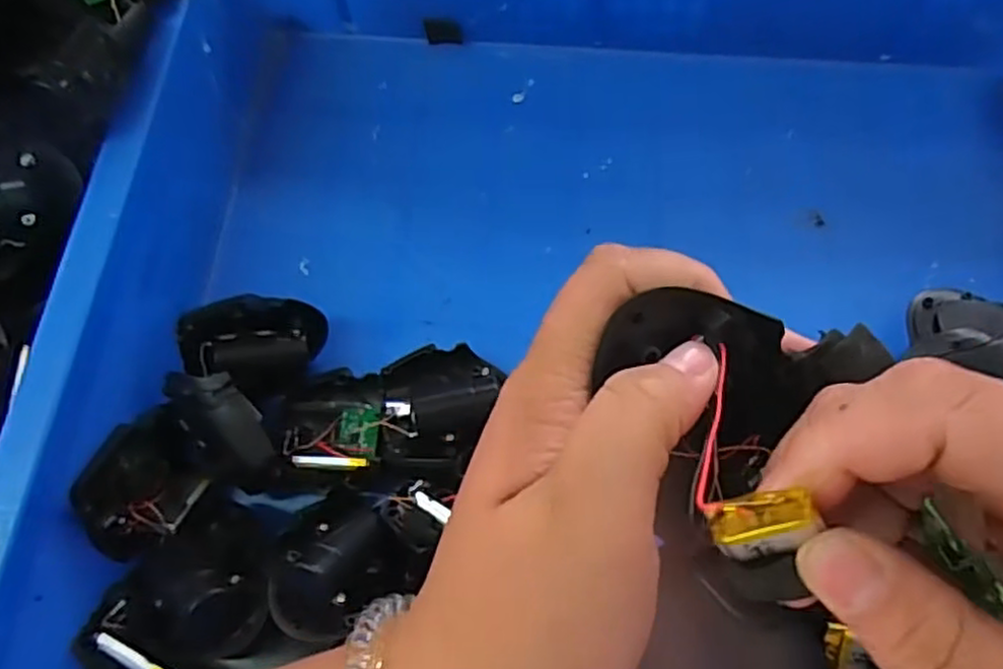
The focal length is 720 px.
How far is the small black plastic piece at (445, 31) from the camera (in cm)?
39.8
